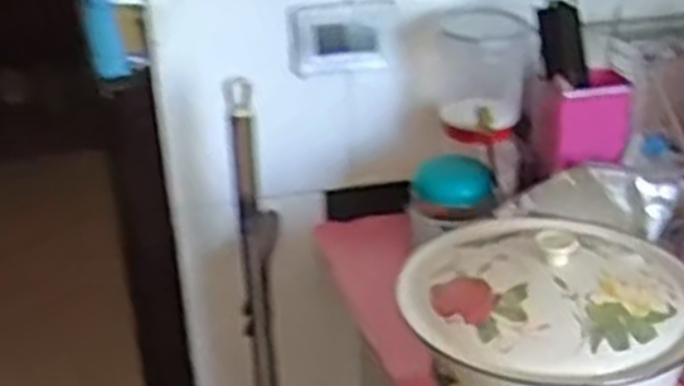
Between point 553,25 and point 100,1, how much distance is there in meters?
0.50

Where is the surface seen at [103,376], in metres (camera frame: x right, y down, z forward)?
(-0.563, 0.436, 2.335)

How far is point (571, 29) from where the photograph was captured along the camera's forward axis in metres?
1.11

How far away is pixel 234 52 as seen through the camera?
3.822ft

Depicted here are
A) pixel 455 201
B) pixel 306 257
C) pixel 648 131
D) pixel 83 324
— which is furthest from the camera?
pixel 83 324

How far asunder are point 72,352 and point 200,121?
1339 millimetres

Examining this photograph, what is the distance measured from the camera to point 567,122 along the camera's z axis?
1127mm

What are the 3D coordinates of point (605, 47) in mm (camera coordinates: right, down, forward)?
(333, -184, 1217)

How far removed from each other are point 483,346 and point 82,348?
5.798ft

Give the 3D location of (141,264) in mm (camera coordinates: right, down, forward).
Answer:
(-252, 91, 1250)

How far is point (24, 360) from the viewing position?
92.43 inches

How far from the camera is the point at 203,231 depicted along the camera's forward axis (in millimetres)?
1252

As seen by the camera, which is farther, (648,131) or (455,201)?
(648,131)

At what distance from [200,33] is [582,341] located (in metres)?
0.61

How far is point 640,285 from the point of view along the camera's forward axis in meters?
0.83

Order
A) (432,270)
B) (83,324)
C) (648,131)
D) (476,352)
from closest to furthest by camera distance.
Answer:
(476,352), (432,270), (648,131), (83,324)

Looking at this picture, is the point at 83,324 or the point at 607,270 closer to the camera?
the point at 607,270

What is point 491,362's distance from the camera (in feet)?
2.47

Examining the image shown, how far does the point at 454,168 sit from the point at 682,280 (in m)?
0.30

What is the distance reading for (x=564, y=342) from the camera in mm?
757

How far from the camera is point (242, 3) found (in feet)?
3.76

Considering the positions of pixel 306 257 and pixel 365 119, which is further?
pixel 306 257

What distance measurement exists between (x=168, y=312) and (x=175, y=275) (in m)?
0.06
